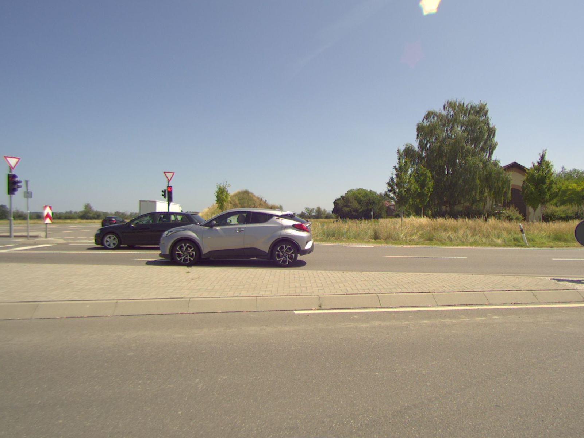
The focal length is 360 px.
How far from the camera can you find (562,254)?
1214 cm

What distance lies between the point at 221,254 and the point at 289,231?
192 centimetres

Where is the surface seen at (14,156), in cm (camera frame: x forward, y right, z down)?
(2178, -1579, -346)

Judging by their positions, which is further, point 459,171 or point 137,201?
point 137,201

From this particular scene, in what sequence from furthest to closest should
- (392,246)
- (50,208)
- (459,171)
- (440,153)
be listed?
(440,153) → (459,171) → (50,208) → (392,246)

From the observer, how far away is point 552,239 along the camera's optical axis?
1816 cm

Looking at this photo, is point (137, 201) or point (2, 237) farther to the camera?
point (137, 201)

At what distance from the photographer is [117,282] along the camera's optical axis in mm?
6322

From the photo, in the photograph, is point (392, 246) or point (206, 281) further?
point (392, 246)

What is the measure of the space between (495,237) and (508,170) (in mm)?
34817

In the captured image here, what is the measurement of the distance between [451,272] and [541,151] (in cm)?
2219

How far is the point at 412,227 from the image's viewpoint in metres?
21.9

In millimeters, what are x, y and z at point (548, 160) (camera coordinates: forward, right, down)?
(23454, 17590, -3871)

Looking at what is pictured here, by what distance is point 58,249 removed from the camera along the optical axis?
1257 cm

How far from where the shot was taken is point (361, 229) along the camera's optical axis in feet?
70.4

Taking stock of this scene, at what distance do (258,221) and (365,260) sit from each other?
335 cm

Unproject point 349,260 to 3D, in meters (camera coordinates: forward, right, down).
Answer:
(10.42, 1.69, 1.17)

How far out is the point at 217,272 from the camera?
283 inches

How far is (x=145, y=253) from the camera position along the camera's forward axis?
1135 centimetres

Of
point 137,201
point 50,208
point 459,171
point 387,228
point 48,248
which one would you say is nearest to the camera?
point 48,248

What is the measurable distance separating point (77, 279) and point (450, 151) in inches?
1681

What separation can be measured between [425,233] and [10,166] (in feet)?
78.6

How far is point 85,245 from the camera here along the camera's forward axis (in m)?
14.0
